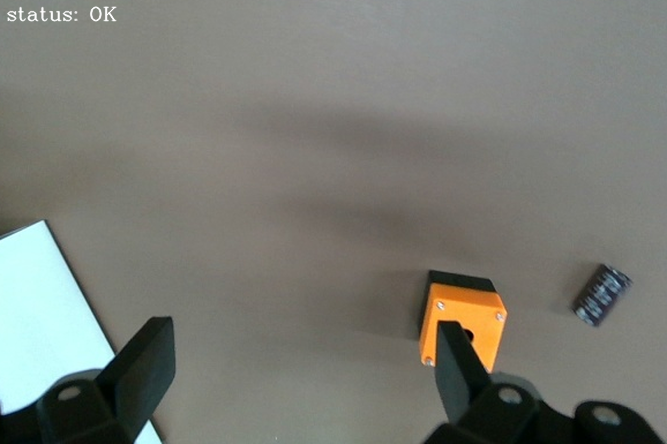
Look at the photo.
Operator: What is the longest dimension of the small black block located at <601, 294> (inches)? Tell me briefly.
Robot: Around 2.5 inches long.
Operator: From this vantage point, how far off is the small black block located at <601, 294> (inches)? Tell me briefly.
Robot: Approximately 18.3 inches.
